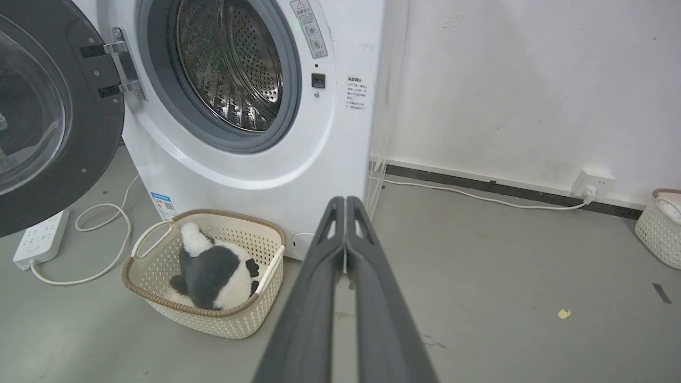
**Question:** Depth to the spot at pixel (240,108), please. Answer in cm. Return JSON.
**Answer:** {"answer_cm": 56.1}

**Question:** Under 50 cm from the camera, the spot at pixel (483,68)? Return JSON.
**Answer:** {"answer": false}

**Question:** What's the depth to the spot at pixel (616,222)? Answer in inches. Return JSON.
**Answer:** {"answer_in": 33.9}

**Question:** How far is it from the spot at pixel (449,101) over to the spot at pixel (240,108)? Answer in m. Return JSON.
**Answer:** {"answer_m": 0.657}

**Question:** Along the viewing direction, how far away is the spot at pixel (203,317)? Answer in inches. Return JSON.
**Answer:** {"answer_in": 18.2}

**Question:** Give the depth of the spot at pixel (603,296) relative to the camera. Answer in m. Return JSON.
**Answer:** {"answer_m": 0.641}

